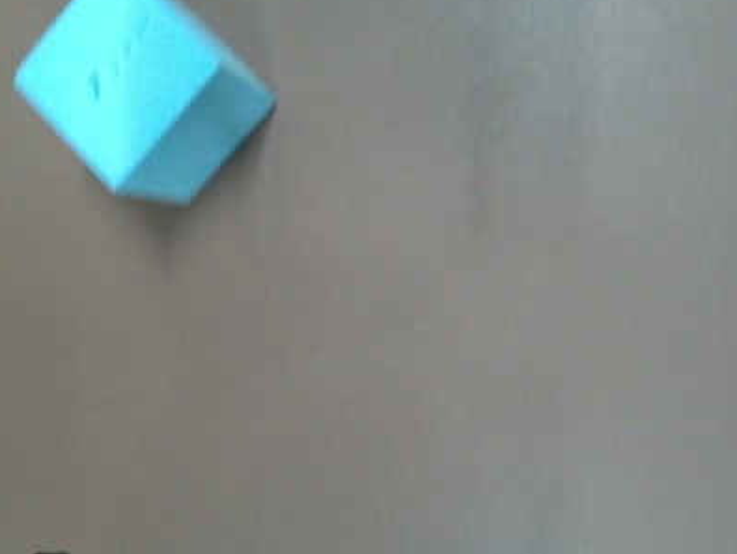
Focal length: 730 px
Camera-to-spot at <431, 336> range? [metres] Just the number.
Answer:
0.301
Camera-to-loose light blue block @ <140, 79> range? [metres] Just the number.
Answer:
0.253
Camera-to-spot at <417, 512> range? [metres] Just the number.
Answer:
0.305
Camera-to-spot at <133, 487> range? [metres] Just the number.
Answer:
0.327
Camera-to-spot at <584, 68> range? [metres] Just the number.
Answer:
0.287
Camera-to-spot at <273, 359> range? [metres] Just the number.
Answer:
0.313
Between the spot at <417, 512> and the loose light blue block @ <140, 79>, how far is it? [metres] Just the number.
Answer:
0.204
Distance of the spot at <77, 338> relative to the spot at <273, 359>? [metres] Just the number.
Answer:
0.095
